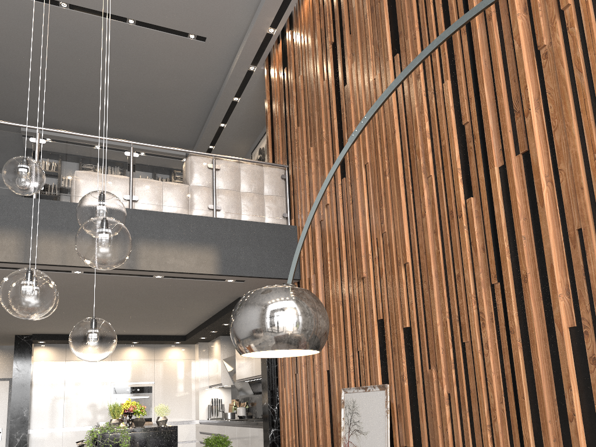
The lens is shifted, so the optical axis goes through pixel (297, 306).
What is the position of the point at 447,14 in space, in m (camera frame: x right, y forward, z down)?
(1.00, 3.39, -1.94)

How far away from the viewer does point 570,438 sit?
8.05 feet

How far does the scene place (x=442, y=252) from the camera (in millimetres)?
3358

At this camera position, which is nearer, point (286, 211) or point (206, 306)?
point (286, 211)

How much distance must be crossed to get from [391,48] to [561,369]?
9.34ft

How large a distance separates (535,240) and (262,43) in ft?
16.3

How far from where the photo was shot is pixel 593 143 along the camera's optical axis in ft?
7.76

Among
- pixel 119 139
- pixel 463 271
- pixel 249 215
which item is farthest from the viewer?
pixel 249 215

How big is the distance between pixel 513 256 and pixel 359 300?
1667mm

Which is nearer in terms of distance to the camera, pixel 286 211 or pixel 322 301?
pixel 322 301

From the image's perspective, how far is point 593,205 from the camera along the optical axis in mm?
2381

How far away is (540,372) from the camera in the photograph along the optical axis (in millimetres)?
2581

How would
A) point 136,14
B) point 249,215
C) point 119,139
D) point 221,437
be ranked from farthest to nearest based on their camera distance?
point 136,14 → point 249,215 → point 119,139 → point 221,437

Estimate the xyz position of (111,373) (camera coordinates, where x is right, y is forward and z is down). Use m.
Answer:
(-3.28, 8.95, 1.19)

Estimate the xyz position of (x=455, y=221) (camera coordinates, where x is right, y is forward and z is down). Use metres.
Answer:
(1.00, 3.23, -0.54)

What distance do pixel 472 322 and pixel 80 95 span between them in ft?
22.8

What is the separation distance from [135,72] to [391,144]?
15.6 feet

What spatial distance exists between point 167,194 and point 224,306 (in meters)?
1.97

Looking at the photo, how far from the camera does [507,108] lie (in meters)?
2.87

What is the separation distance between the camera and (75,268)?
183 inches

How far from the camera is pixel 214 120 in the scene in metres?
7.94

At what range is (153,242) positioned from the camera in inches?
192
